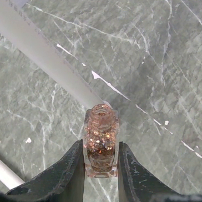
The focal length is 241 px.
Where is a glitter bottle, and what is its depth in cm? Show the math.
Location: (101, 130)
Edges: (98, 178), (103, 104)
Size in pixels = √((103 − 98)² + (178 − 104)²) = 74 px
True size ≈ 4.5 cm
Depth = focal length × true size / size in pixels = 241 × 4.5 / 74 = 14.7 cm
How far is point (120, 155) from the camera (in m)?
0.129
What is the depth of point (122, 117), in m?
0.417
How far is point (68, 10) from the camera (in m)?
0.526
